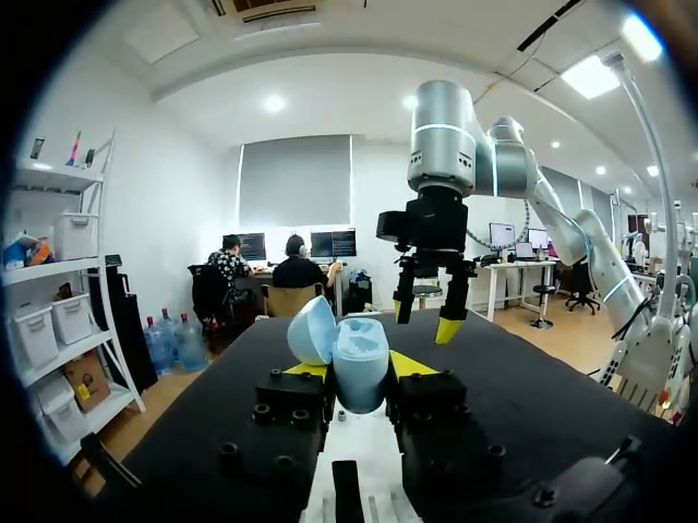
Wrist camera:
Q1. The pale blue earbud case located at (351, 347) closer than the point at (545, 341)? Yes or no?
A1. Yes.

Q2. Guess how far the point at (534, 393) is from the lens.
A2. 23cm.

Q3. If I'm looking through this camera, how far away is the point at (482, 269)?
A3. 269cm.

Q4. the depth at the point at (512, 293)?
A4. 284cm.

Q5. Tell me the distance from the camera to the point at (458, 102).
A5. 24cm.

Q6. If you stretched a string from the pale blue earbud case located at (351, 347) straight to the point at (534, 393), how long would it be?
A6. 33cm.

Q7. What depth does the camera see the point at (411, 93) at?
A7. 182cm.

Q8. Give me the range from the camera to the point at (187, 226).
A8. 197cm.

